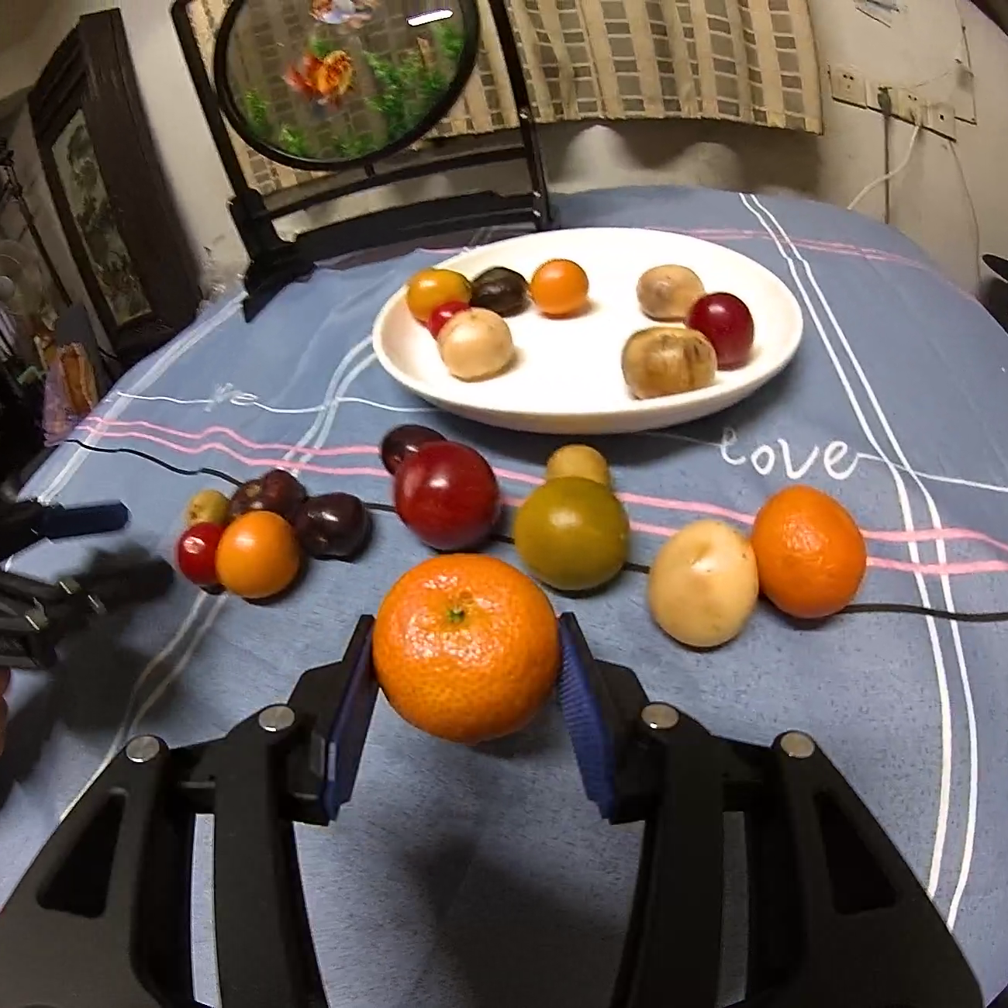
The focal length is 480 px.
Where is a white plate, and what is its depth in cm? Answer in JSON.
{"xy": [564, 379], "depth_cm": 24.2}
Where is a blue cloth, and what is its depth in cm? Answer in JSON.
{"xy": [470, 876], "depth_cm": 10.4}
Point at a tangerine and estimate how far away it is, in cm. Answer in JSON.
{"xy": [259, 554], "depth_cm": 17.9}
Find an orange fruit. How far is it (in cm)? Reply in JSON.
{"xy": [466, 635], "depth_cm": 9.7}
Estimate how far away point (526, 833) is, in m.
0.11
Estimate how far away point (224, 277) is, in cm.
132.6
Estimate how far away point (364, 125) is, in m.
0.36
